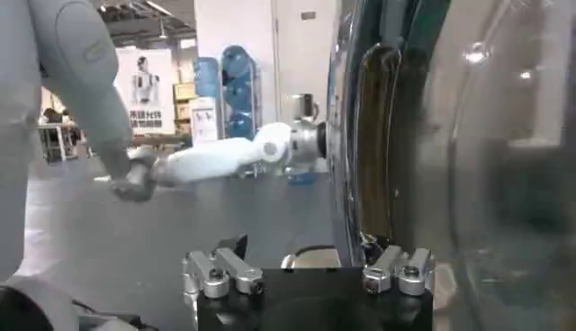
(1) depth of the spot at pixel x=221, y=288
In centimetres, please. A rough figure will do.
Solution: 13 cm
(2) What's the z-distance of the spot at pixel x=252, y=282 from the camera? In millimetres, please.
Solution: 127 mm
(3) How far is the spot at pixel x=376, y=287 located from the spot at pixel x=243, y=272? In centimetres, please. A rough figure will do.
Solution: 6 cm
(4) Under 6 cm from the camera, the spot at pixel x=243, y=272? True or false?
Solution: False
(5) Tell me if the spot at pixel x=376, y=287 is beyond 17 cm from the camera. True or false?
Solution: False
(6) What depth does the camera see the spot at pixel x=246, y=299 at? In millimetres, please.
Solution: 125 mm
